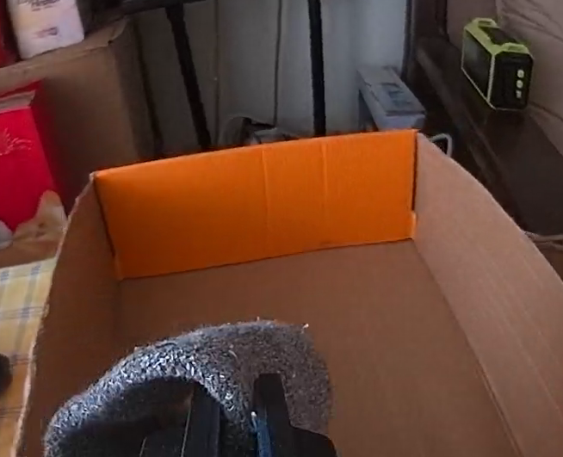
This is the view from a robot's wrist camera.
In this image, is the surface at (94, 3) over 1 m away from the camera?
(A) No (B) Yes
A
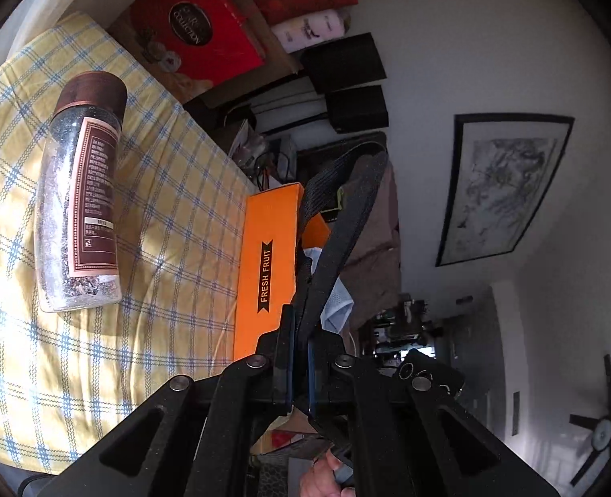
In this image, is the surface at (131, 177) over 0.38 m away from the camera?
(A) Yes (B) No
B
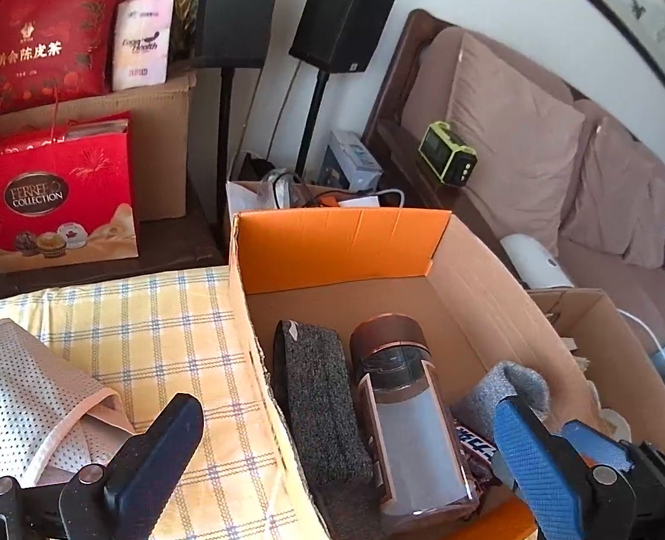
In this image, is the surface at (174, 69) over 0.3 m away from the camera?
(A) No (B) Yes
B
